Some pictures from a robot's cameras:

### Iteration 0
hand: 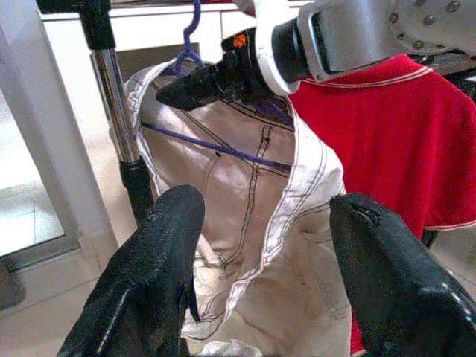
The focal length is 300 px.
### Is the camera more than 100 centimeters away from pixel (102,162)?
No

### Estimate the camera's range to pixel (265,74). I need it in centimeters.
Around 23.4 centimeters.

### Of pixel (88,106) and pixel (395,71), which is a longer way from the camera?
Pixel (88,106), it's more distant.


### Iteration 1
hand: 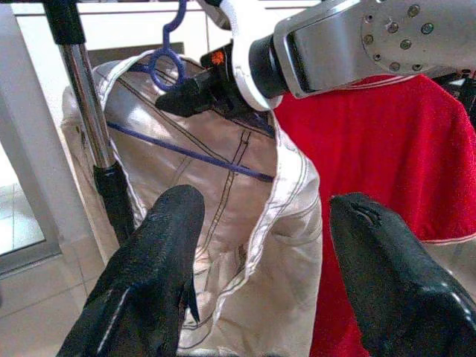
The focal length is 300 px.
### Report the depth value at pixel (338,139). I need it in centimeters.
Around 45.9 centimeters.

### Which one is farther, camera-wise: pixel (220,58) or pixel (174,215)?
Pixel (220,58) is farther.

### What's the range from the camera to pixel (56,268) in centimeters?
Approximately 101.9 centimeters.

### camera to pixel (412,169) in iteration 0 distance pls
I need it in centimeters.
Roughly 45.8 centimeters from the viewpoint.

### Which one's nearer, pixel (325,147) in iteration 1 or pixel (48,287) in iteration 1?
Pixel (325,147) in iteration 1, by the look of it.

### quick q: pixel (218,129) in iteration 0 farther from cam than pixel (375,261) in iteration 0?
Yes

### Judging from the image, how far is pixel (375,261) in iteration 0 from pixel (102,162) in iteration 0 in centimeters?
Just about 74.4 centimeters.

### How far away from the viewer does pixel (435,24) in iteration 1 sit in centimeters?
That's 15.9 centimeters.

